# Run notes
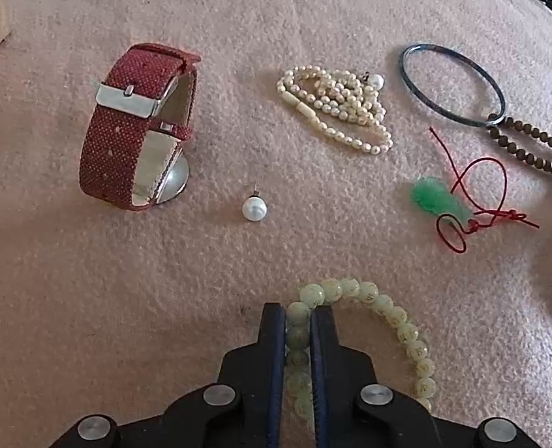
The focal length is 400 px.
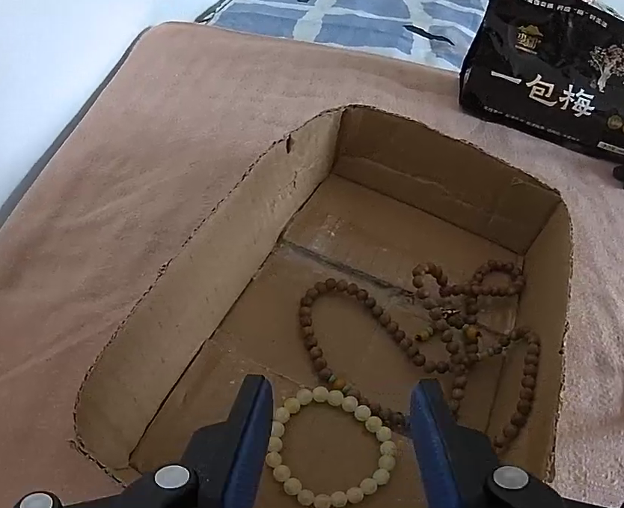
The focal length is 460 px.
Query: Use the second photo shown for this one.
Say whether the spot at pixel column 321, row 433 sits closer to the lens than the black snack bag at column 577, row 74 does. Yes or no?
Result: yes
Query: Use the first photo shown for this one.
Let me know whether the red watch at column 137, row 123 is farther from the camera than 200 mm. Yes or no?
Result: no
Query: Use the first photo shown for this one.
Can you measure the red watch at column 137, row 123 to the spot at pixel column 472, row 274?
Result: Around 141 mm, point to point.
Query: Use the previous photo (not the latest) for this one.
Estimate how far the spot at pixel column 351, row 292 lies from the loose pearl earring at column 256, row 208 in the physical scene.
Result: roughly 46 mm
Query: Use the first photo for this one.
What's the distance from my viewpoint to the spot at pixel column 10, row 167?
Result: Approximately 141 mm.
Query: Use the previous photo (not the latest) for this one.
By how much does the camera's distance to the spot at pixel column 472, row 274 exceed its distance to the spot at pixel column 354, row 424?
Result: It's 82 mm farther away.
